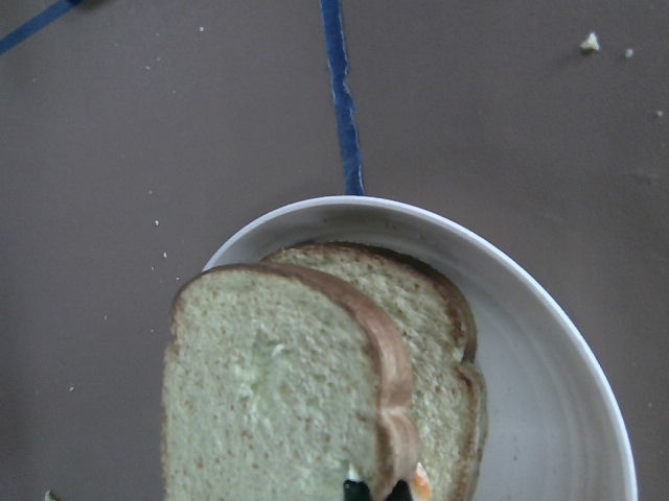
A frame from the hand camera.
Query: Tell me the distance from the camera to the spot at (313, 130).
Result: 22.3 centimetres.
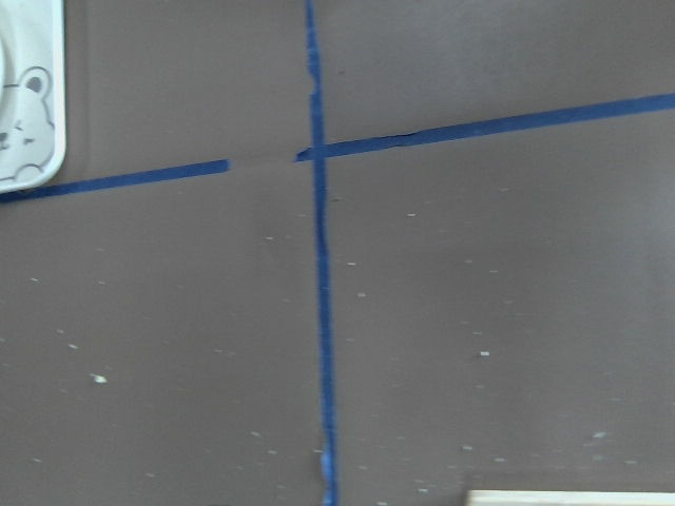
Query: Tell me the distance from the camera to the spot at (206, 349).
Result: 36.2 centimetres.
